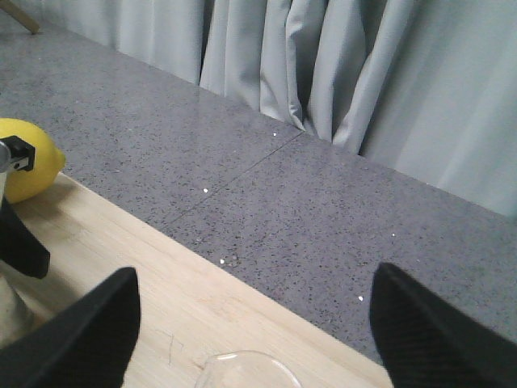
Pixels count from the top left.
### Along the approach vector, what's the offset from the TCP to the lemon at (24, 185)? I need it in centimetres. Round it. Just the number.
18

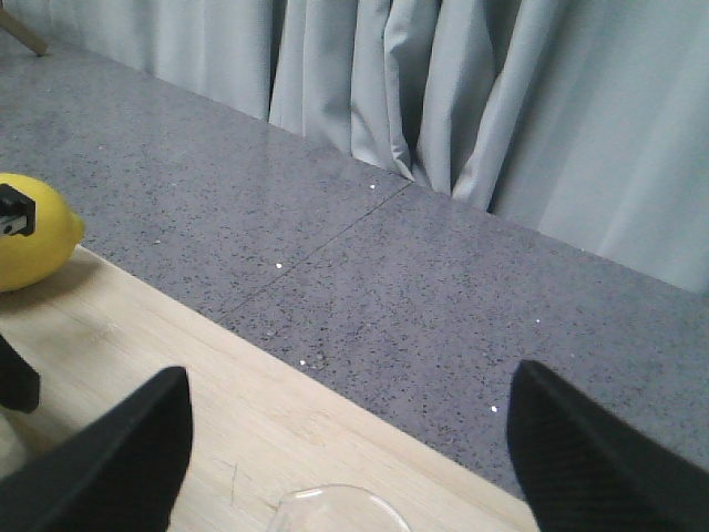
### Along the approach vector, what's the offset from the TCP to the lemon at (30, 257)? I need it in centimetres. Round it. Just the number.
18

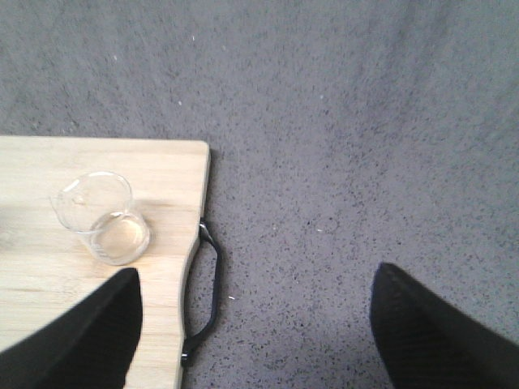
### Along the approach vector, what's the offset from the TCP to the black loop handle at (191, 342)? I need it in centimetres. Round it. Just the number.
13

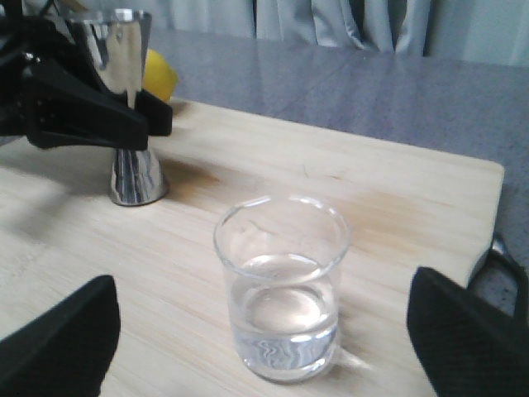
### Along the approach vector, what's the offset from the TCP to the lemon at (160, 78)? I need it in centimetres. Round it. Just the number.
29

